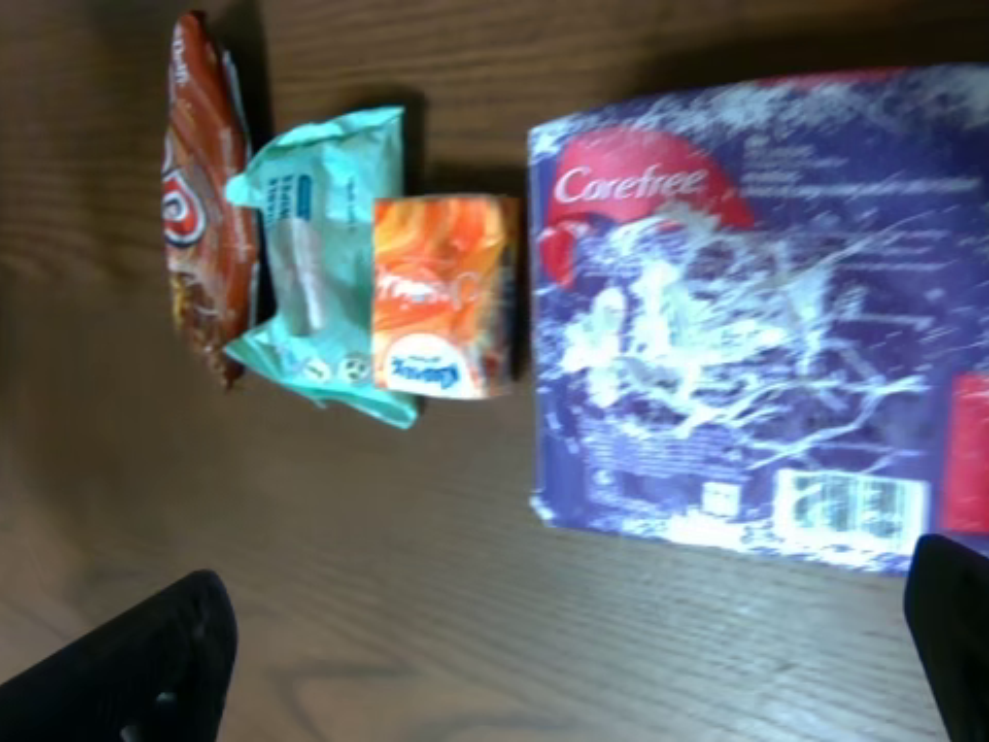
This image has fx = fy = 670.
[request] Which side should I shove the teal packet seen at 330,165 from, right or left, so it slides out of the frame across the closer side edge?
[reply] right
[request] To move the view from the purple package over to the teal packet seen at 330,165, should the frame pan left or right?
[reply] left
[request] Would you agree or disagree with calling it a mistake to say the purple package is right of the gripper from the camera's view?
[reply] disagree
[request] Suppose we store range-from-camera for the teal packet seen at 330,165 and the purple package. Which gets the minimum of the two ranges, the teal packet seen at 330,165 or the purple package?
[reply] the purple package
